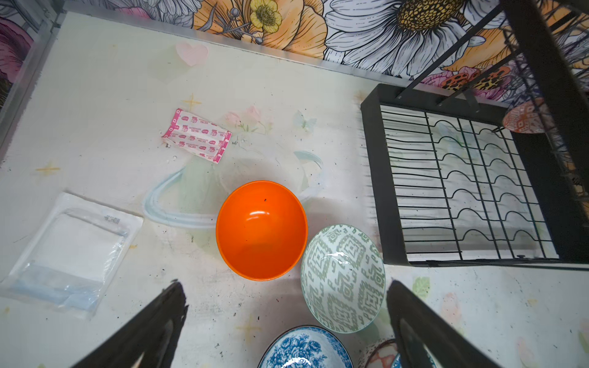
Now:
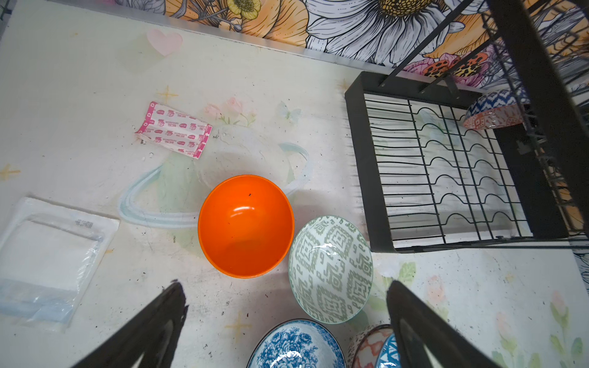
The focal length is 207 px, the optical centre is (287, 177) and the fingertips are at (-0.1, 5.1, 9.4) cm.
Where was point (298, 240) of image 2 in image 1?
[311, 247]
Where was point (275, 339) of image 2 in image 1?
[284, 344]
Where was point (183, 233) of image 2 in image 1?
[201, 234]
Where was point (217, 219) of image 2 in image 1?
[233, 222]
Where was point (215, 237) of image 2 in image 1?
[231, 239]
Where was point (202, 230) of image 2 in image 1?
[219, 232]
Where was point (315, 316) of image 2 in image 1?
[325, 323]
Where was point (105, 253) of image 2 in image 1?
[129, 248]
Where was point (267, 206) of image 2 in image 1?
[282, 212]
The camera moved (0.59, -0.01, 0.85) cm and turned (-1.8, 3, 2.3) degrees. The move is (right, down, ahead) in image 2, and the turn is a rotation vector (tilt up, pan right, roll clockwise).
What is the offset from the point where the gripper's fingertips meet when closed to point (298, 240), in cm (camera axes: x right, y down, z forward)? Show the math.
Same point in image 1: (311, 247)
Lens distortion: small
Corrected for the turn = (311, 247) rotated by (1.8, -3, -2.3) degrees = (303, 239)
Disparity in x = 303 - 298 = 5 px, too small to triangulate
Depth: about 29.1 cm
Right of the camera: about 1.7 cm
Down from the camera: about 8.3 cm
From the fingertips = (right, down, depth) - fingertips = (1.7, 8.3, 29.1) - (-0.1, 5.1, 9.4) = (1.8, 3.2, 19.7) cm
Between the fingers? no
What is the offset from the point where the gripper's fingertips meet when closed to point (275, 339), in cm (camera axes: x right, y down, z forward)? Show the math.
Same point in image 1: (284, 344)
Lens distortion: small
Corrected for the turn = (284, 344) rotated by (1.8, -3, -2.3) degrees = (280, 334)
Disparity in x = 280 - 275 = 5 px, too small to triangulate
Depth: about 26.0 cm
Right of the camera: about -1.5 cm
Down from the camera: about 19.0 cm
From the fingertips = (right, down, depth) - fingertips = (-1.5, 19.0, 26.0) - (-0.1, 5.1, 9.4) = (-1.4, 13.9, 16.6) cm
Between the fingers? no
